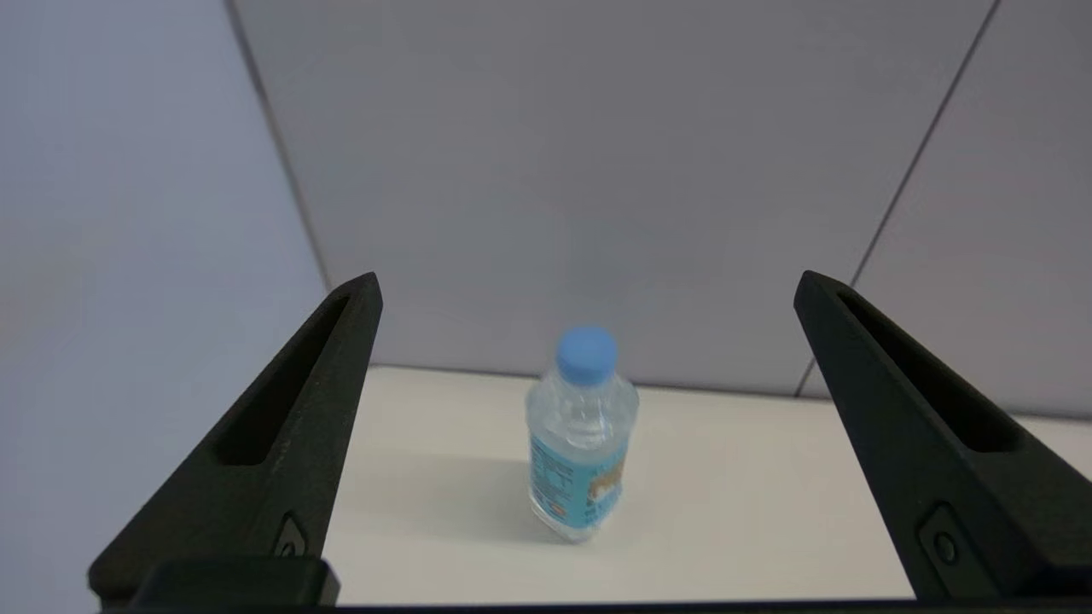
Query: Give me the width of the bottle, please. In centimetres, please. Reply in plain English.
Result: The bottle: about 6.0 cm.
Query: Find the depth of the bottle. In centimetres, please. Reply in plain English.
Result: The bottle sits about 30.8 cm away.
